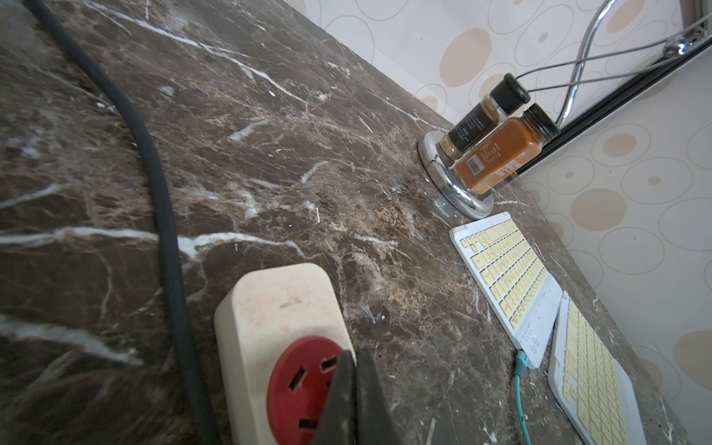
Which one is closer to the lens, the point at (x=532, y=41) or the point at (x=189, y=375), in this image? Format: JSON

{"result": "point at (x=189, y=375)"}

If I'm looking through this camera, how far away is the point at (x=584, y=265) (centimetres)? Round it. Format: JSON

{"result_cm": 65}

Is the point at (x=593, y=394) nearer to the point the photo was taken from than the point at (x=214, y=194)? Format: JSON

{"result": false}

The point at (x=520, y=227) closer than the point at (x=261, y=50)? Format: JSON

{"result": false}

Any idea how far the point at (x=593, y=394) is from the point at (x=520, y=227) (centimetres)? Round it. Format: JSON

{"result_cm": 26}

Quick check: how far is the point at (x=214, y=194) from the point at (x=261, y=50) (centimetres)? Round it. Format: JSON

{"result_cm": 18}

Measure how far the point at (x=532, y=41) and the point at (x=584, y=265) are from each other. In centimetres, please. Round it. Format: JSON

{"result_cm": 53}

